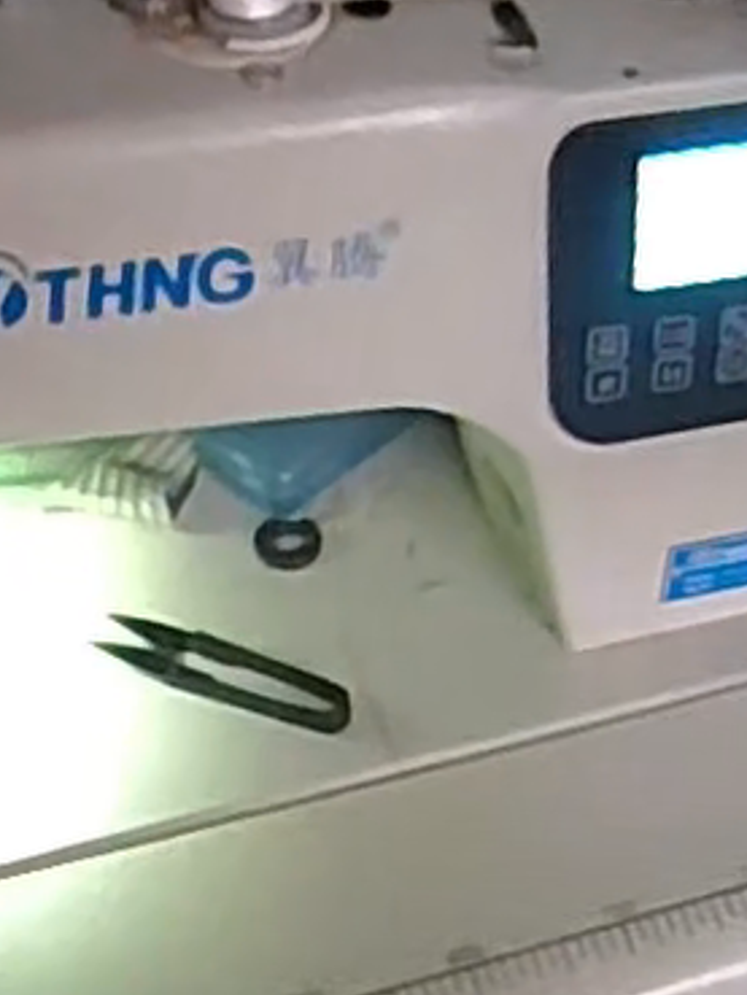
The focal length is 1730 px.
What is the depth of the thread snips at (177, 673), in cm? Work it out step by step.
Edge pixels: (97, 641), (350, 724)
Real size: about 9.4 cm
Apparent size = sqrt((350 - 97)^2 + (724 - 641)^2) = 266 px
Depth = focal length * real size / apparent size = 1730 * 9.4 / 266 = 61.1 cm
